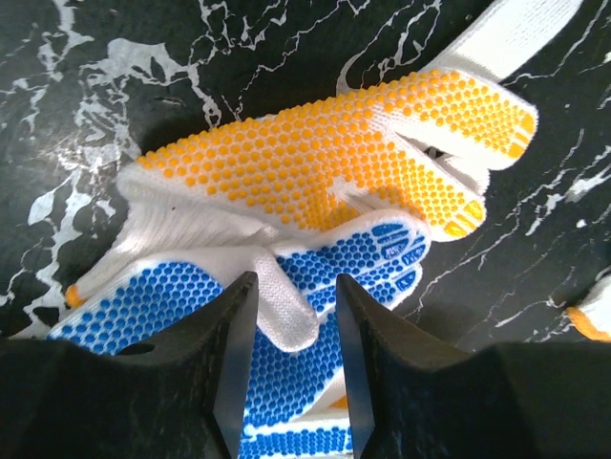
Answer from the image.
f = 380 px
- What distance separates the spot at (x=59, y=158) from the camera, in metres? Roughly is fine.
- 0.14 m.
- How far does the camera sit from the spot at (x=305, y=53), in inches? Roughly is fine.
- 5 in.
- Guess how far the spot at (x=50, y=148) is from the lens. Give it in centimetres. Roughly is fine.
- 13 cm.
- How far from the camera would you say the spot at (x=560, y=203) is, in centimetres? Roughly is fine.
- 20 cm.
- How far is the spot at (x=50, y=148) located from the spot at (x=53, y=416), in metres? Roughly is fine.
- 0.13 m.
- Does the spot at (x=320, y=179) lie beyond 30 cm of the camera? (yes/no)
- No.
